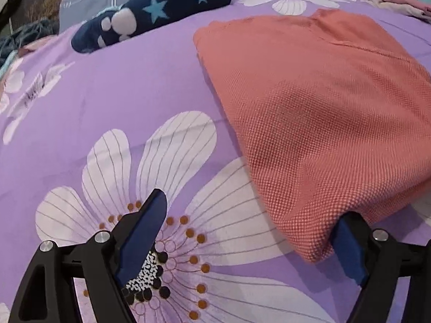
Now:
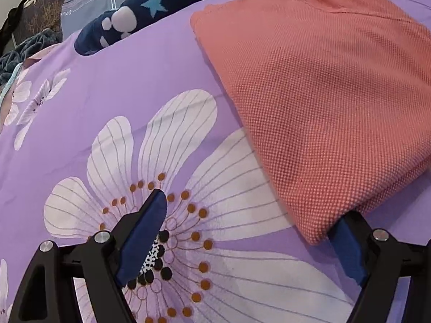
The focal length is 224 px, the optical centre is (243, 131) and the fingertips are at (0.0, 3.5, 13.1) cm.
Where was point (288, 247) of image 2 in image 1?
[283, 275]
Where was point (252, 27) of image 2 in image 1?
[257, 55]
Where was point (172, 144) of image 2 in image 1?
[171, 165]
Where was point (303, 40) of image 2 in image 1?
[306, 73]
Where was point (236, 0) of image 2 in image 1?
[241, 20]
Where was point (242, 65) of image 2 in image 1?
[244, 93]
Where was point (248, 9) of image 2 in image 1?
[253, 32]
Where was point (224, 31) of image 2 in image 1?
[228, 55]
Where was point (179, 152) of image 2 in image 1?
[179, 174]
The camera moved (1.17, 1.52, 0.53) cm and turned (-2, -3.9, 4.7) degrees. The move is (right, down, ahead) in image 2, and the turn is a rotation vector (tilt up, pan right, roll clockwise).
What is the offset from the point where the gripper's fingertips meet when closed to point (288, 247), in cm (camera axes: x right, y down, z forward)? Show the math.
Same point in image 1: (283, 275)
Lens distortion: too large to triangulate
Depth ≈ 10.1 cm
Right of the camera ≈ 2.3 cm
Down from the camera ≈ 5.9 cm
From the fingertips = (right, down, depth) − fingertips = (2.3, 5.9, 10.1) − (0.0, 3.5, 13.1) = (2.3, 2.4, -3.0) cm
Between the fingers? maybe
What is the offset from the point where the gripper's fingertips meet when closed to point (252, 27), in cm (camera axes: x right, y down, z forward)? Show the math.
Same point in image 1: (257, 55)
Lens distortion: too large to triangulate
Depth ≈ 18.4 cm
Right of the camera ≈ 0.8 cm
Down from the camera ≈ -9.3 cm
From the fingertips = (right, down, depth) − fingertips = (0.8, -9.3, 18.4) − (0.0, 3.5, 13.1) = (0.8, -12.8, 5.3) cm
Between the fingers? no
